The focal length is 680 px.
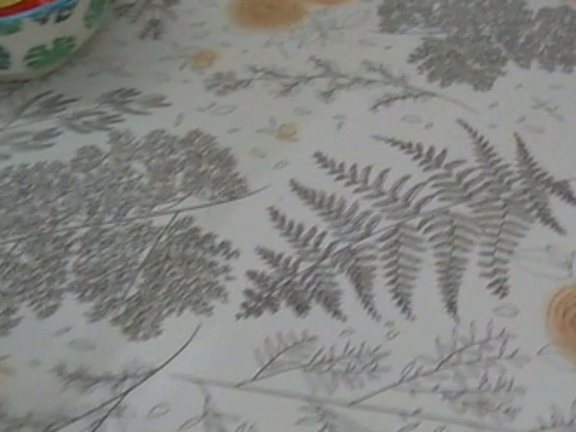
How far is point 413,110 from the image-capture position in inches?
12.83

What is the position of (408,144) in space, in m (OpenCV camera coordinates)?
(0.056, -0.033, 0.311)

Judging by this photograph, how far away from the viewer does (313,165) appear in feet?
0.995

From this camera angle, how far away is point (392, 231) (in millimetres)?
279

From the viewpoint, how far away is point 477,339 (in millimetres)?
247

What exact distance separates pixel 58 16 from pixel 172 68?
6.2 cm

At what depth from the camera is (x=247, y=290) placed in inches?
10.32

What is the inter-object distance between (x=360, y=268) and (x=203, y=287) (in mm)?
61

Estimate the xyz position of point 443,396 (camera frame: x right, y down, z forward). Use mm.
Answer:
(55, 64, 233)

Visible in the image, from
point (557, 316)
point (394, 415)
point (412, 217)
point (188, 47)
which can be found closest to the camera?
point (394, 415)

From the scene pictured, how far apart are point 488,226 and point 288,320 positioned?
0.095 metres

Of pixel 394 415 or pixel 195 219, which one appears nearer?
pixel 394 415

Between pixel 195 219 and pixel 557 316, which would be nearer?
pixel 557 316

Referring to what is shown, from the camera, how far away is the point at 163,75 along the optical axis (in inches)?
13.42

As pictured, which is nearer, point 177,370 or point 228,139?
point 177,370

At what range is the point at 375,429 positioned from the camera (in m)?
0.226

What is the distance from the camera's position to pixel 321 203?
0.949ft

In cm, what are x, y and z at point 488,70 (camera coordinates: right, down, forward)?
(10.4, -7.5, 34.5)

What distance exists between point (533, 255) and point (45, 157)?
8.35 inches

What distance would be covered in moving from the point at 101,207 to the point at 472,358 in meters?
0.161

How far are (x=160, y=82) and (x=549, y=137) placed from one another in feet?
0.616

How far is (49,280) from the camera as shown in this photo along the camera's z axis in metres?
0.266

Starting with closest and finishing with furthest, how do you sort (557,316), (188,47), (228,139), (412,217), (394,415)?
(394,415) → (557,316) → (412,217) → (228,139) → (188,47)
